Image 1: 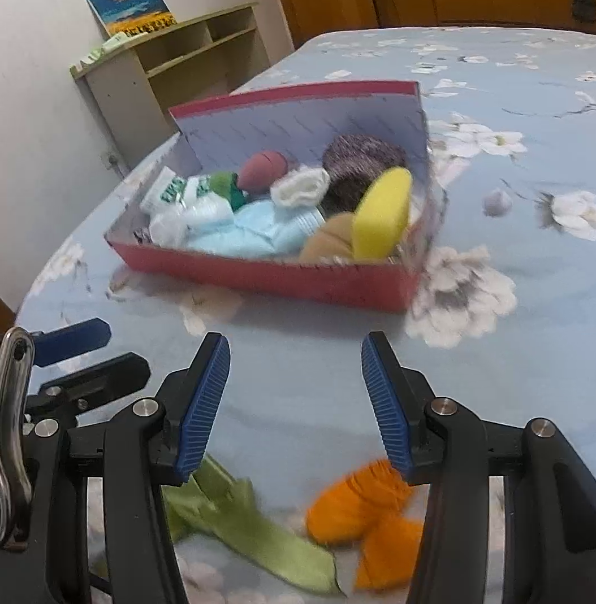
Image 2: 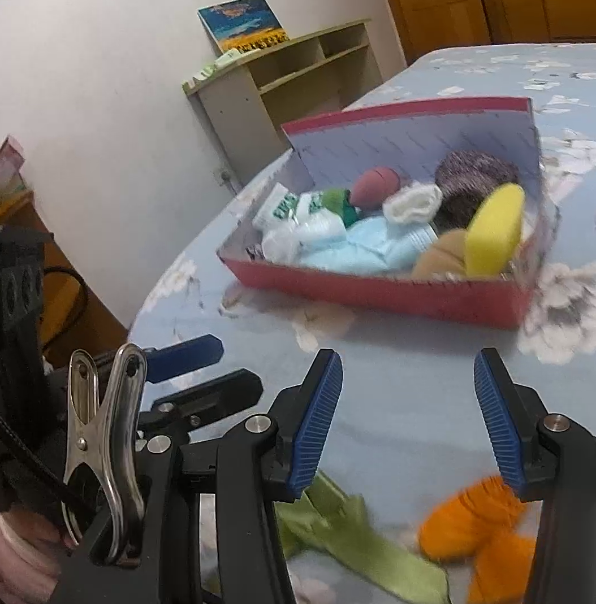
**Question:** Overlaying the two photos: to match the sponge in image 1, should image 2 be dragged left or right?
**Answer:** left

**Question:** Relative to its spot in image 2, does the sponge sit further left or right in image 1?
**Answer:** left

